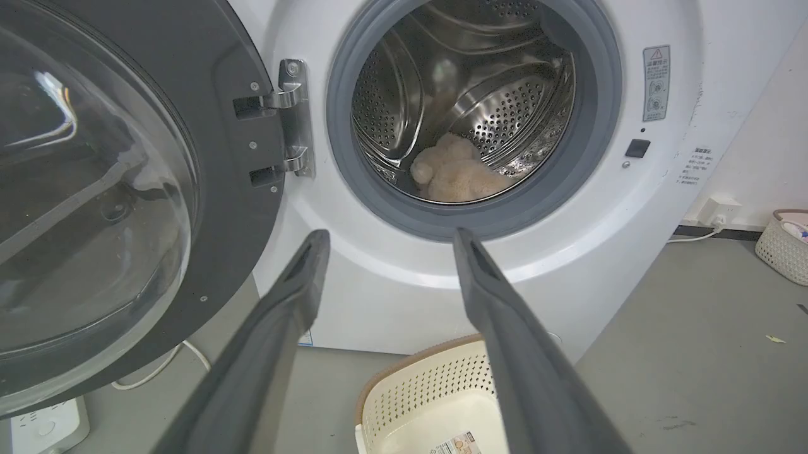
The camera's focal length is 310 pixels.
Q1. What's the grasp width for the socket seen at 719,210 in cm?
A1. 10.5 centimetres

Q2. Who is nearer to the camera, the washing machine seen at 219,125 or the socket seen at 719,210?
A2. The washing machine

